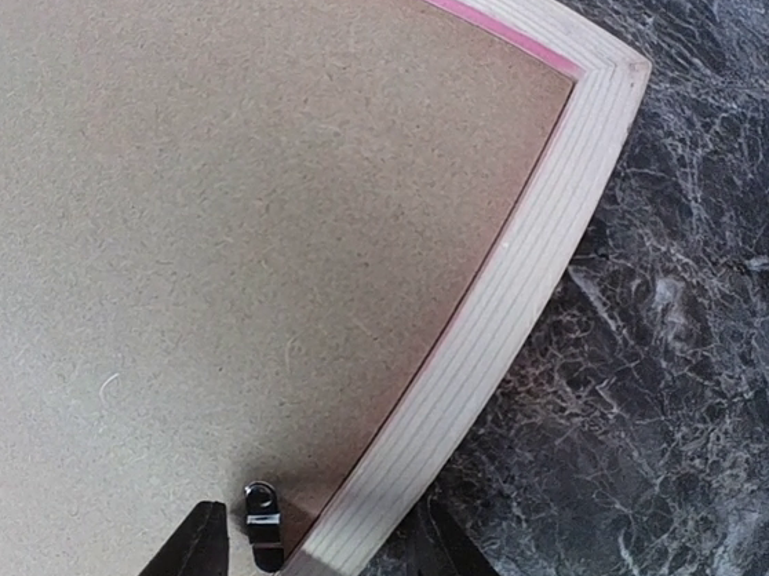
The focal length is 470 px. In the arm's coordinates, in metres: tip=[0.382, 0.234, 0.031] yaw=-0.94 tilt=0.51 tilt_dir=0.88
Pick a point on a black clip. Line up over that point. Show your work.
Black clip: at (262, 502)
Where the gripper would land: (321, 509)
Error right in the picture ≈ -0.013 m
Error up in the picture ≈ 0.002 m
Picture right, in the arm's axes = (cos(yaw), sin(yaw)) = (cos(-0.94), sin(-0.94)) = (0.590, -0.808)
Picture up, in the arm's axes = (-sin(yaw), cos(yaw)) = (0.808, 0.590)
Move = error right × picture right + error up × picture up = -0.013 × (0.590, -0.808) + 0.002 × (0.808, 0.590) = (-0.006, 0.012) m
Target = tip + move = (0.382, 0.234) + (-0.006, 0.012) = (0.376, 0.246) m
Length of the move = √((-0.006)² + 0.012²) = 0.013 m
Already lined up (within 0.02 m)? 0.013 < 0.02, so yes
